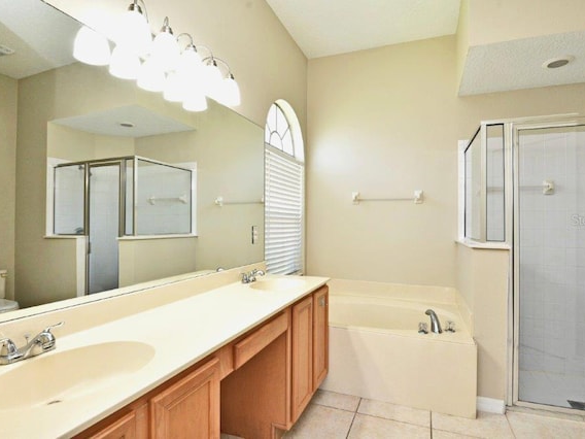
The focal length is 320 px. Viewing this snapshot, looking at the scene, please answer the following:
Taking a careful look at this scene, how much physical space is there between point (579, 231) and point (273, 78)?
8.31 feet

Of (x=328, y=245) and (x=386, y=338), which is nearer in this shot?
(x=386, y=338)

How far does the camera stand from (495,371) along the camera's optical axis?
6.75ft

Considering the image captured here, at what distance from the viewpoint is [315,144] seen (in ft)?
11.2

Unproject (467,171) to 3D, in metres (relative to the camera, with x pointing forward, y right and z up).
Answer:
(2.79, 1.54, 0.42)

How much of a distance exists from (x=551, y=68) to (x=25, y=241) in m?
3.24

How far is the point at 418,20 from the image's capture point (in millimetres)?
2706

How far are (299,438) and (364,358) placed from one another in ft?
2.27

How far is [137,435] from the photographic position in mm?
801

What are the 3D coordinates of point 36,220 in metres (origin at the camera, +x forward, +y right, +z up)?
(1.08, -0.83, 0.00)

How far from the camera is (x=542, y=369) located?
7.29 feet

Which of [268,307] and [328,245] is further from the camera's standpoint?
[328,245]

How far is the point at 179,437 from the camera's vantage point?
93 centimetres

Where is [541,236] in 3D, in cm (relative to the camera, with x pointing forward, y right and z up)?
(225, 179, -12)

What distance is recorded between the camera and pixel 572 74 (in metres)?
2.38

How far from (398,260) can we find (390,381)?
1203 millimetres

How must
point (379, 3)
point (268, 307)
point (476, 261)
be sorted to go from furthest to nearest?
point (379, 3) → point (476, 261) → point (268, 307)

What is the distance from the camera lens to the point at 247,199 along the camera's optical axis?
2381 millimetres

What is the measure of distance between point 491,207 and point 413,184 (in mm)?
888

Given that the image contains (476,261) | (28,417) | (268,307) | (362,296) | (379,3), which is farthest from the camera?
(362,296)

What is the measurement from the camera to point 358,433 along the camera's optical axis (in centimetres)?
185

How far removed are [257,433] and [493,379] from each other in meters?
1.54
